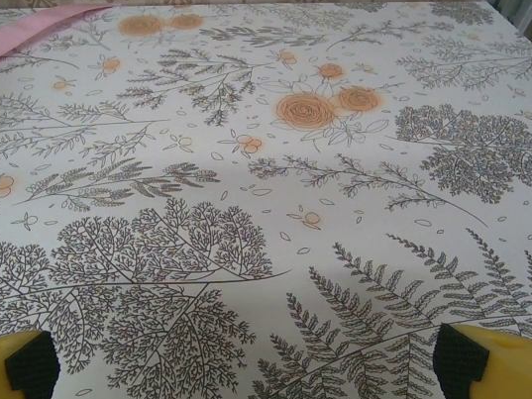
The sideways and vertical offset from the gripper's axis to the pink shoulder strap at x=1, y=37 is 19.0 cm to the left and 6.0 cm up.
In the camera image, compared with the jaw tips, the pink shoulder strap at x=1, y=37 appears higher.
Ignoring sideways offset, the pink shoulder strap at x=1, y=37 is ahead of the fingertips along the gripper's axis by 26.2 cm.
